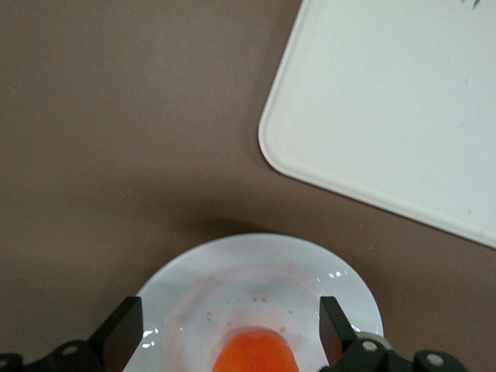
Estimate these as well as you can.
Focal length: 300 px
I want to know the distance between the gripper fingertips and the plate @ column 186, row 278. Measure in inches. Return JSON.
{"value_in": 4.0}
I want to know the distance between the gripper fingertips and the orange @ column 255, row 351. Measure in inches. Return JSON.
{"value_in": 4.2}
